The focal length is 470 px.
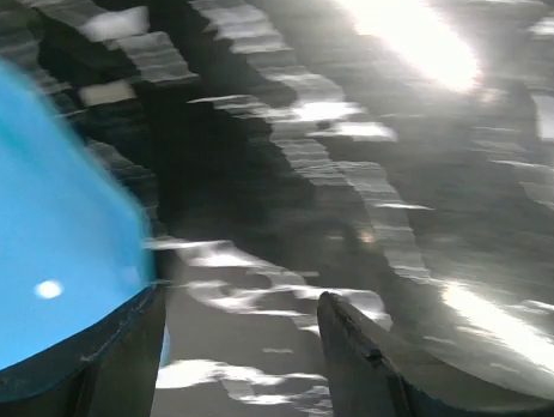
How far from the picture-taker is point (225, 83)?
0.495 feet

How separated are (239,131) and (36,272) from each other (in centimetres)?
9.5

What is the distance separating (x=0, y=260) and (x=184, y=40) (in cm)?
10.6

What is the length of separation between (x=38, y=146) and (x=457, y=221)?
0.152 m

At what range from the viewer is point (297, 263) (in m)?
0.181

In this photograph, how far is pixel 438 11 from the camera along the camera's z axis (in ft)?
0.487

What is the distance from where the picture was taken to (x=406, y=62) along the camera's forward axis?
0.154 m

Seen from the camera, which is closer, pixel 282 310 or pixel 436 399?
pixel 436 399

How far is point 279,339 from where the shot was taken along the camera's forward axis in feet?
0.641

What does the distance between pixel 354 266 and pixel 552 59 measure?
3.73 inches

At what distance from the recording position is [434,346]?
0.204 meters

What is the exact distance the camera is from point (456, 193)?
174 millimetres

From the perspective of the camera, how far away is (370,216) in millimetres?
175

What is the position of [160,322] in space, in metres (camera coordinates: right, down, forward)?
(-0.036, 0.035, 0.140)

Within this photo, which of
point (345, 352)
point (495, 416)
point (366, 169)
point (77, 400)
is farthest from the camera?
point (366, 169)

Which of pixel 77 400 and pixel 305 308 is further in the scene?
pixel 305 308

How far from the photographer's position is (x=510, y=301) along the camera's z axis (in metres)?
0.197

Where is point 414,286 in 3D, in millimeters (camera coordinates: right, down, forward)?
(55, 32, 190)

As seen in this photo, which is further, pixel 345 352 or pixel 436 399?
pixel 345 352

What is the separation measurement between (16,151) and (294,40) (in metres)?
0.098

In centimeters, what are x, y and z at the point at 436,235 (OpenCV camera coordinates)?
(6.0, 1.0, 18.1)

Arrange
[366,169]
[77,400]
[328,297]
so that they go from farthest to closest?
1. [366,169]
2. [328,297]
3. [77,400]
